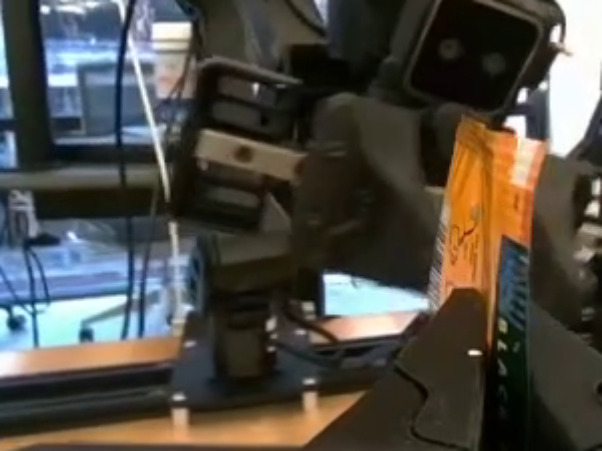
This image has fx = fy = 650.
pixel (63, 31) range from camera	317 cm
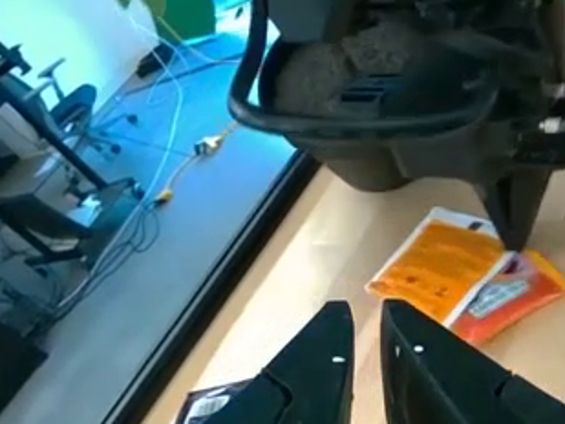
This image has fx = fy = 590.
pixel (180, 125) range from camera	358 cm
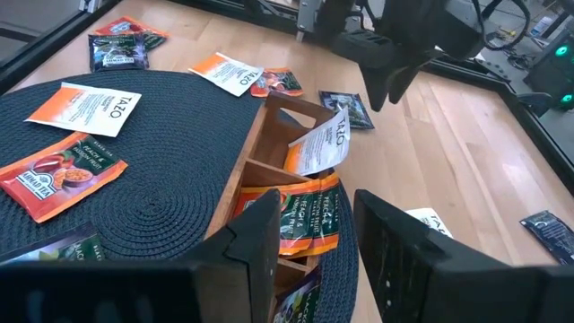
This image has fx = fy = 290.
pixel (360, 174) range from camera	34 cm
